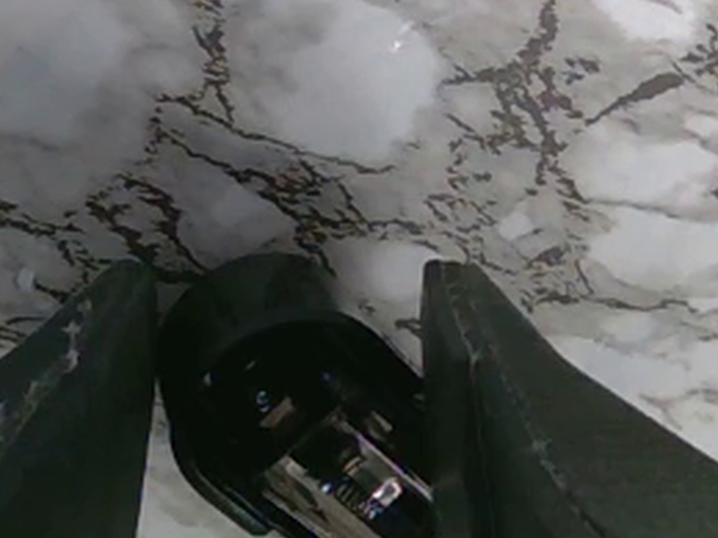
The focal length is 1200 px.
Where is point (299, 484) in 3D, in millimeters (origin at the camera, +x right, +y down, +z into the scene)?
(-7, 24, 141)

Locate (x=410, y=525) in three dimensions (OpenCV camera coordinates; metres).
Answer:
(0.006, 0.030, 0.147)

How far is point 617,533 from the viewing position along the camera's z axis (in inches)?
2.68

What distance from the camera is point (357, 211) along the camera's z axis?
0.160 m

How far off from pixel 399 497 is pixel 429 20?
59 millimetres

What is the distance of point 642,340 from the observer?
187 millimetres

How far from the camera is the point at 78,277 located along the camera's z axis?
15.1 centimetres

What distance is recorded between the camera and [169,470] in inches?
6.65

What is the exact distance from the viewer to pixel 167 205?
150mm

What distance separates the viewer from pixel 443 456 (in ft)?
0.409

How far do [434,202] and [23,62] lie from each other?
0.058 m

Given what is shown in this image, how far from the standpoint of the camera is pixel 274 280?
0.148 meters

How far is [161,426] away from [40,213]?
36mm

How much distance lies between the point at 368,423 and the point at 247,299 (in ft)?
0.067

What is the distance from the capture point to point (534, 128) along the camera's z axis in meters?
0.163

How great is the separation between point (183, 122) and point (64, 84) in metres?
0.015

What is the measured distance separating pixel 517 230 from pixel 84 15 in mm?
68

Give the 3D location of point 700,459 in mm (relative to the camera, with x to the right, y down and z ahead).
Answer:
(25, 14, 88)
